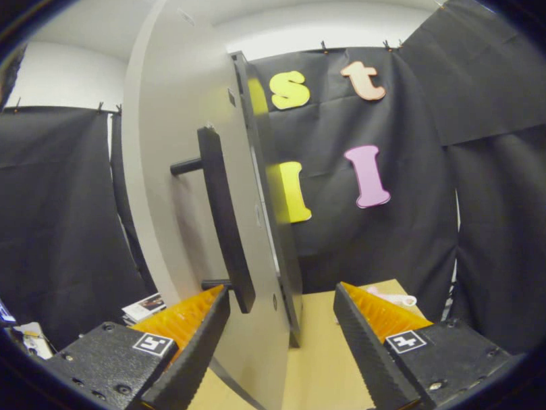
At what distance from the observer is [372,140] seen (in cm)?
88.3

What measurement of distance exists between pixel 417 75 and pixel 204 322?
4.266ft

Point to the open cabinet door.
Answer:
(194,227)

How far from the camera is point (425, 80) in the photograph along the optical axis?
0.698 m

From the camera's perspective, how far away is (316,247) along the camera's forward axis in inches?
39.09

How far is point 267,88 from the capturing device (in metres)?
0.995

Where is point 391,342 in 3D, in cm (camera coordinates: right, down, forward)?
(5.0, 6.6, 6.3)

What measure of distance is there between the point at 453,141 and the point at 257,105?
0.878 metres

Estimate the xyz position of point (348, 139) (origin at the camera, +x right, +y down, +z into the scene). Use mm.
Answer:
(351, -347, 925)

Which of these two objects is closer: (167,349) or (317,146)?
(167,349)

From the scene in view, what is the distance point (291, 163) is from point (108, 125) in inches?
48.73

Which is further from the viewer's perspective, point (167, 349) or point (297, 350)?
point (297, 350)

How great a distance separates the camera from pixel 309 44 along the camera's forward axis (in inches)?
36.93

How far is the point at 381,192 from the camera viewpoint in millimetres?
890

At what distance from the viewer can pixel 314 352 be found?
502 millimetres

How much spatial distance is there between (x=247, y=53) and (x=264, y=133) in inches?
38.60

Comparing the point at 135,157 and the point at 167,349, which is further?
the point at 135,157

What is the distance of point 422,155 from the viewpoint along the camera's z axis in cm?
81.5
